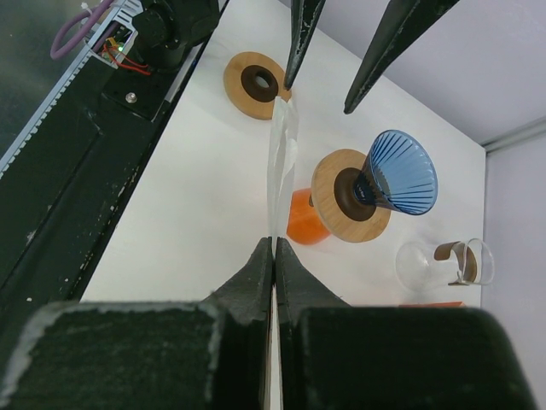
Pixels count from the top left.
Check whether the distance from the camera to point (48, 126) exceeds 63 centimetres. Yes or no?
no
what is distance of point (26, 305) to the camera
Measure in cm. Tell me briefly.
Approximately 35.3 centimetres.
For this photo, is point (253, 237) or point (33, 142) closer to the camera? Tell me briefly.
Point (33, 142).
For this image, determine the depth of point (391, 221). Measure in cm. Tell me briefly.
Around 62.8 centimetres.
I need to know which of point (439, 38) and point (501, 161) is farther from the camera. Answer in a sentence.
Point (501, 161) is further.
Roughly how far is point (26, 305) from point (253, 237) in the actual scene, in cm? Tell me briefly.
27.9 centimetres
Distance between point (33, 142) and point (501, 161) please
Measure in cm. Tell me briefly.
Best guess: 94.5 centimetres.
